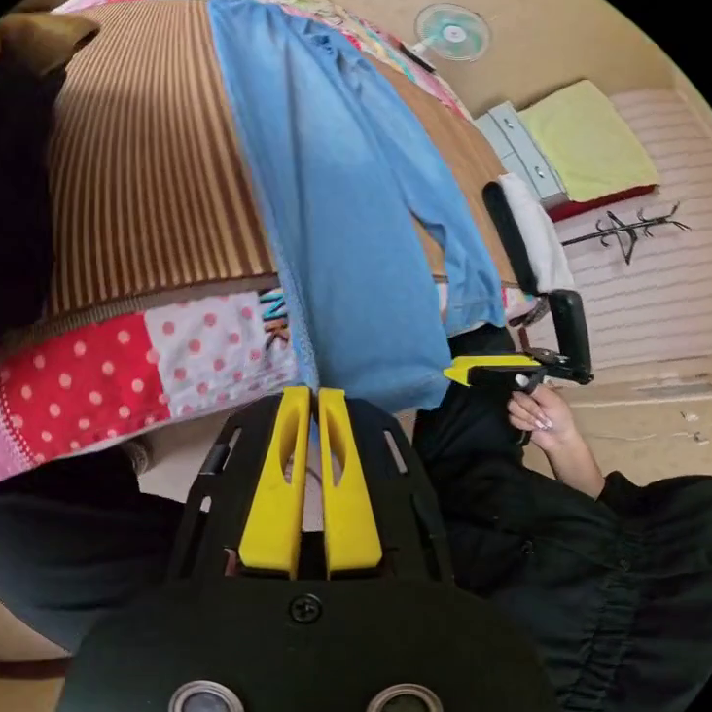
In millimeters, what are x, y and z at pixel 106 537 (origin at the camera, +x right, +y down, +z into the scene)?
(-168, 119, 107)

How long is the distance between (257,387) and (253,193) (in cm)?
16.7

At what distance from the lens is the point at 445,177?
0.474 metres

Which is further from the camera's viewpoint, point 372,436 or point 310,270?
point 310,270

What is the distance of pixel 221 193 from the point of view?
7.29 inches

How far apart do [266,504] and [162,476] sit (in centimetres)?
74.2

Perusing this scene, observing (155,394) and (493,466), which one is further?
(493,466)

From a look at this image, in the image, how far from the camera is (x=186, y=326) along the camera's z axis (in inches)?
6.15

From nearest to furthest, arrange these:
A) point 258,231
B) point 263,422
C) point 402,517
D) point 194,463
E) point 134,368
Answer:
point 402,517 → point 263,422 → point 134,368 → point 258,231 → point 194,463

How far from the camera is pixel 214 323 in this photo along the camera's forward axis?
0.557ft

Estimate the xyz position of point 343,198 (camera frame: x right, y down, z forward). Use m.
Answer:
(-0.008, -0.160, 0.259)

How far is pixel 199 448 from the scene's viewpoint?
0.651m

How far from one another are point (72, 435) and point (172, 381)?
8.0cm

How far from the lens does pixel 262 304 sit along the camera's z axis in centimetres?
19.5

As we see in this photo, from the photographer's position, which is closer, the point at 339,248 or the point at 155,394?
the point at 155,394

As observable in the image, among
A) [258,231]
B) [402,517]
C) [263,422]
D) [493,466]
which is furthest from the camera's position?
[493,466]

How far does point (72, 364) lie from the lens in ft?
0.346

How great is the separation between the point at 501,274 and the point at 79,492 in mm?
777

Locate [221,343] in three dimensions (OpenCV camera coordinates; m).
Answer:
(-0.092, -0.010, 0.175)

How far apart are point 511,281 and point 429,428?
1.461ft

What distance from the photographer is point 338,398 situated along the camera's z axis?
4.51 inches

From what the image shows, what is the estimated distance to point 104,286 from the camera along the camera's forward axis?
0.122 meters

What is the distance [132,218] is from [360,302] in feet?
0.648
